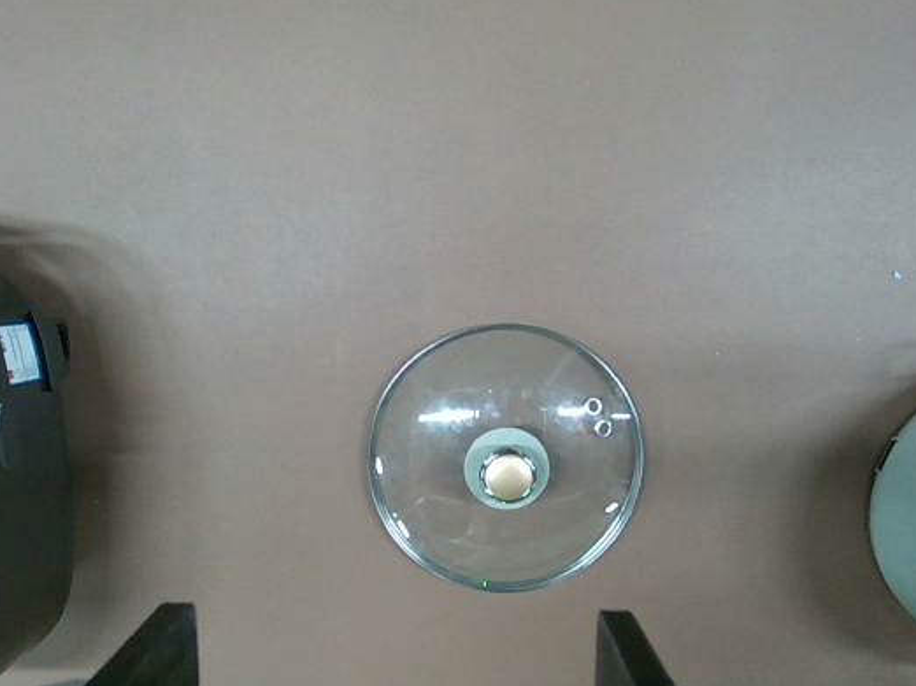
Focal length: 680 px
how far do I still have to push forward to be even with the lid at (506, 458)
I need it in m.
about 0.376 m
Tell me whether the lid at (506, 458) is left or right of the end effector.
right
